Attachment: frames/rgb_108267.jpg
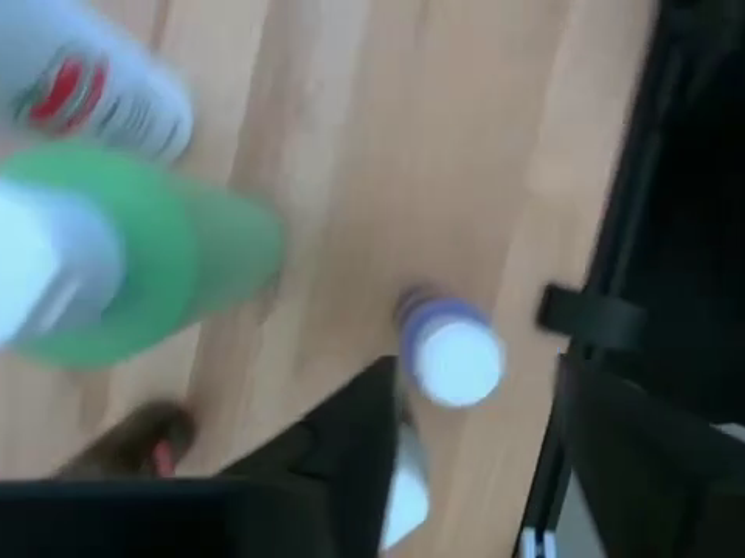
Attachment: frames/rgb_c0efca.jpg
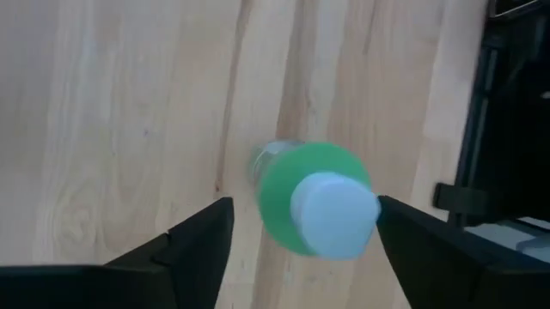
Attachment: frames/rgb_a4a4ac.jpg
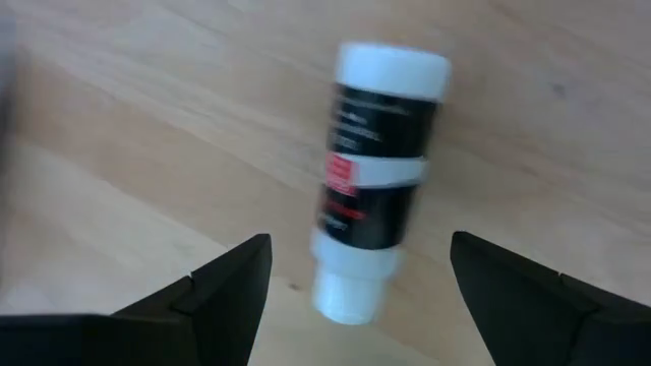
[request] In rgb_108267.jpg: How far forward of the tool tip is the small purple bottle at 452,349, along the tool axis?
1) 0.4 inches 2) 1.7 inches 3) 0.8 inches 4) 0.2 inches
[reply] 2) 1.7 inches
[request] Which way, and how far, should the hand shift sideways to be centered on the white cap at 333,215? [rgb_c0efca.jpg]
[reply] Right: 0.3 inches
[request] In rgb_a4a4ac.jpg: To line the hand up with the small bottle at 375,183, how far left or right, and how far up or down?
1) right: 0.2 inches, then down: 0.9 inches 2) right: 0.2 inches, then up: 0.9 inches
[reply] 2) right: 0.2 inches, then up: 0.9 inches
